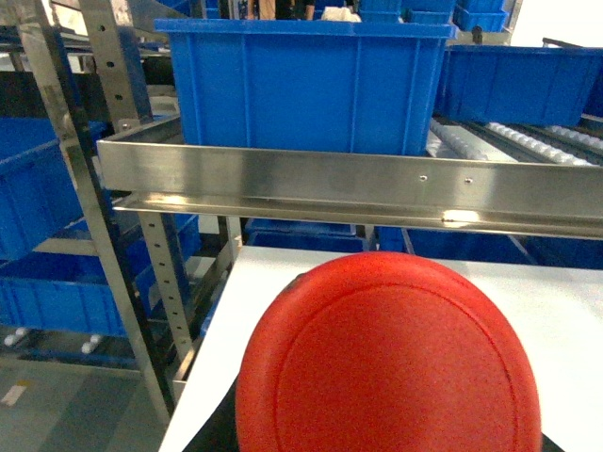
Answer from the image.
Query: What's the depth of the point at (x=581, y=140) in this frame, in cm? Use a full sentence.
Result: The point at (x=581, y=140) lies at roughly 79.5 centimeters from the camera.
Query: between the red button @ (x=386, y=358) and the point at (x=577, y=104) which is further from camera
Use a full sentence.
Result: Seen from the camera, of the red button @ (x=386, y=358) and the point at (x=577, y=104) the further one is the point at (x=577, y=104).
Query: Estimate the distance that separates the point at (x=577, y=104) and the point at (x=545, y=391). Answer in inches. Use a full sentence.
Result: The straight-line distance between the point at (x=577, y=104) and the point at (x=545, y=391) is 30.2 inches.
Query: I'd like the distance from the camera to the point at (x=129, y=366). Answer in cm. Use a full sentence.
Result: Seen from the camera, the point at (x=129, y=366) lies at a depth of 96.9 centimeters.
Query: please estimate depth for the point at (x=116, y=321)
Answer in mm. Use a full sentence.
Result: The estimated depth of the point at (x=116, y=321) from the camera is 1011 millimeters.
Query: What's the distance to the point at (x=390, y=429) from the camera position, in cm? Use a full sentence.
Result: In this image, the depth of the point at (x=390, y=429) is roughly 7.0 centimeters.
